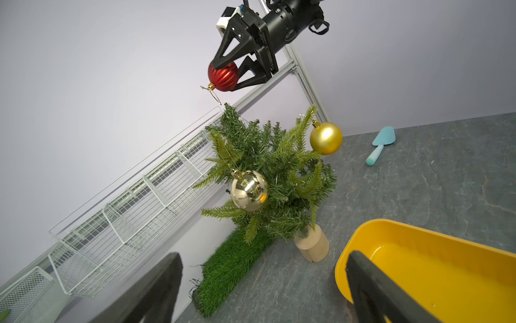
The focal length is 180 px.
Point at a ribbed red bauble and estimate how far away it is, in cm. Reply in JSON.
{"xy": [223, 77], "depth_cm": 32.0}
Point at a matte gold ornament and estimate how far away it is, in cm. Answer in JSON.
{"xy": [326, 135], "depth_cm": 31.9}
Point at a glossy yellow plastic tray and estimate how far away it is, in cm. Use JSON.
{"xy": [457, 275], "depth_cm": 28.1}
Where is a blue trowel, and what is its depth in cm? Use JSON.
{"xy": [386, 137], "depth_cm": 64.3}
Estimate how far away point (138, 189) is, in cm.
55.3
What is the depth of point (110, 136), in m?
0.519
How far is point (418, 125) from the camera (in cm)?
64.4
